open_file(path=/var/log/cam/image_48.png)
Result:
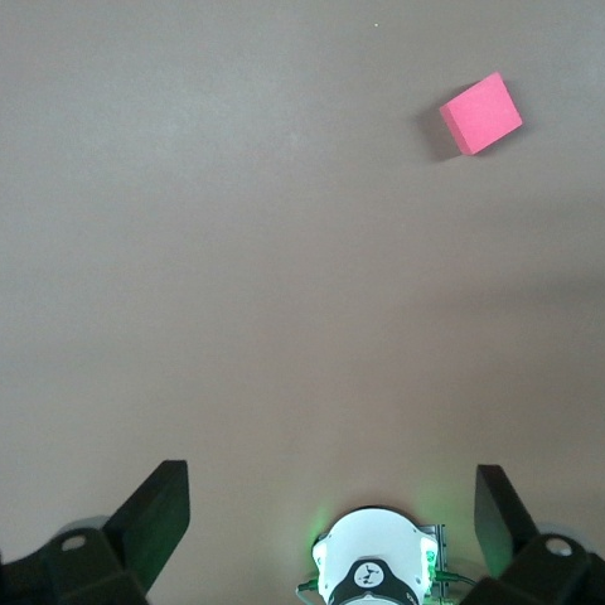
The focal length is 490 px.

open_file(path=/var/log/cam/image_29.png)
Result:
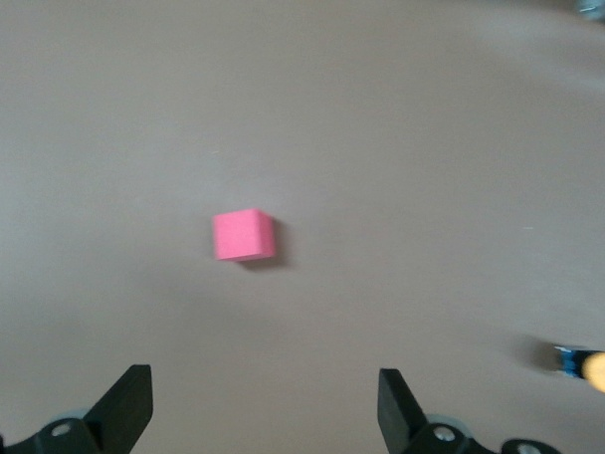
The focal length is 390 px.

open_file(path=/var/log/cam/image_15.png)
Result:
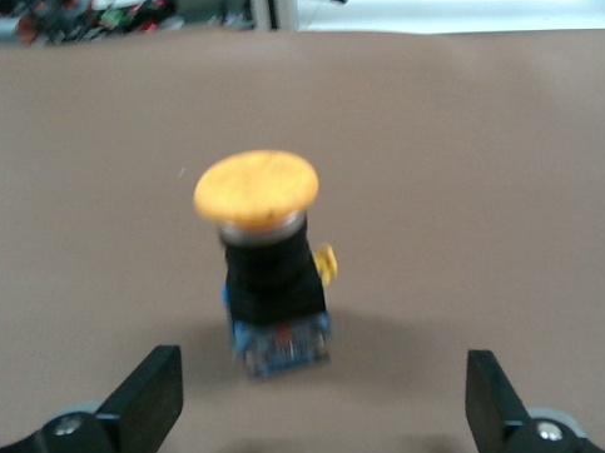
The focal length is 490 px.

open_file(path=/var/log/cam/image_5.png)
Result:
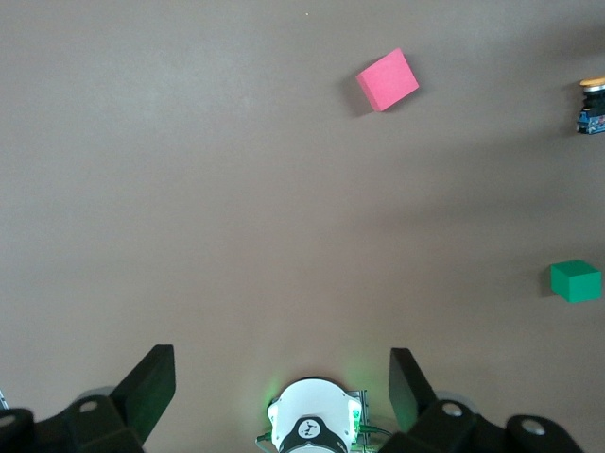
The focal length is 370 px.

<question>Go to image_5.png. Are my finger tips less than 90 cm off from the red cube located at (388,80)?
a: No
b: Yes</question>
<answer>b: Yes</answer>
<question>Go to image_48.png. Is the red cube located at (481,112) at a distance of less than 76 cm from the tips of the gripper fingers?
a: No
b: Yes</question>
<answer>b: Yes</answer>
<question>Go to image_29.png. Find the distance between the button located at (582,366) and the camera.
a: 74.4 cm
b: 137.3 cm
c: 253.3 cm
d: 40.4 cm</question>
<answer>d: 40.4 cm</answer>
